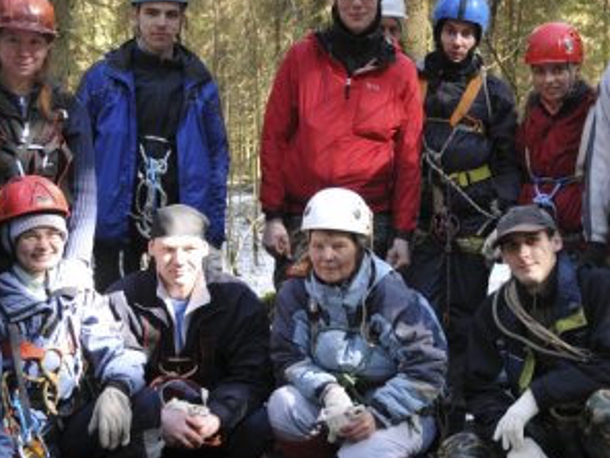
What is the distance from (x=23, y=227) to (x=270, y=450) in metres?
1.62

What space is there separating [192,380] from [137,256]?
110cm

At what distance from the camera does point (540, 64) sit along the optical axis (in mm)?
5431

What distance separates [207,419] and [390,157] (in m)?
1.71

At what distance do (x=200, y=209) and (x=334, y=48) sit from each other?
3.67 feet

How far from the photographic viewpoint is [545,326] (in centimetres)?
458

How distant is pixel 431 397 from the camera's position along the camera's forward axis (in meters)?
4.66

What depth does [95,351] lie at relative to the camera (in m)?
4.73

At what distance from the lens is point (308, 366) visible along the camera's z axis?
4784mm

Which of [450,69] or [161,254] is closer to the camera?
[161,254]

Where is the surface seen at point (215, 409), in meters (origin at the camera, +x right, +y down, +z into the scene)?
(-0.42, 0.85, 4.81)

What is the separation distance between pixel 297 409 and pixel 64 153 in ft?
5.53

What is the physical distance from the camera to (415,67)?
553cm

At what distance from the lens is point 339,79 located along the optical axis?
5.42 meters

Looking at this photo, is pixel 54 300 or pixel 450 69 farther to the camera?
pixel 450 69

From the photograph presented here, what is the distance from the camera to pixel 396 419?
181 inches

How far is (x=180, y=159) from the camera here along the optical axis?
556cm

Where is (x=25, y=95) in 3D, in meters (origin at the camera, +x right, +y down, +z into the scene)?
(-1.34, -0.64, 5.01)

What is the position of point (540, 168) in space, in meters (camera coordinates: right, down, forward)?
(1.29, -0.33, 5.58)

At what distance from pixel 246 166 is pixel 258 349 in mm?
20525

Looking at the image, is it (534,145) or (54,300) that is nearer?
(54,300)
